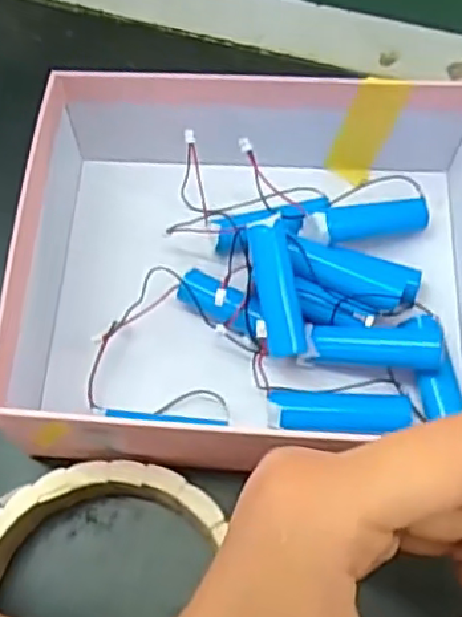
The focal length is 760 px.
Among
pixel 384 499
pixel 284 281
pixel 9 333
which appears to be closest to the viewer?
pixel 384 499

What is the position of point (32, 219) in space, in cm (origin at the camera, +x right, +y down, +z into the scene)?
(-7.0, -3.1, 26.5)

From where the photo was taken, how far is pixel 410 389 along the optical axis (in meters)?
0.278

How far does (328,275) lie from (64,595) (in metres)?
0.146

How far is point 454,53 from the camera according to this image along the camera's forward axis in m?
0.356

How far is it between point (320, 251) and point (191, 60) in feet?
0.416

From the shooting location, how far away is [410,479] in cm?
15.6

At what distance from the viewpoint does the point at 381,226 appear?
0.305m

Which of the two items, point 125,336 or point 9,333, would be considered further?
point 125,336

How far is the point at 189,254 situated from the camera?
315 millimetres

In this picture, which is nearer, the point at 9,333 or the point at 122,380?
the point at 9,333

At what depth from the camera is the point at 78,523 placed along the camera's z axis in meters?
0.270

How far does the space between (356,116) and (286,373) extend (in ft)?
0.332

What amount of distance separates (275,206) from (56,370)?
107 millimetres

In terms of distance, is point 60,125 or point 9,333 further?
point 60,125

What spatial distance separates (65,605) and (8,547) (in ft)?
0.099

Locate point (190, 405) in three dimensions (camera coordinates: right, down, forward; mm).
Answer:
(-15, 36, 286)

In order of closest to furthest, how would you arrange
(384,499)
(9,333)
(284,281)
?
(384,499), (9,333), (284,281)

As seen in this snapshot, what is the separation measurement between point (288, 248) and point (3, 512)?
0.442 feet

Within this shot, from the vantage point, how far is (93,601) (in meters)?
0.270

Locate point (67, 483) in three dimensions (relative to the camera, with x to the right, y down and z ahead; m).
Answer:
(-0.055, 0.059, 0.256)

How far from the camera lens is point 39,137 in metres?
0.272

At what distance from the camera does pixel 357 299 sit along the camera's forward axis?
0.281 m
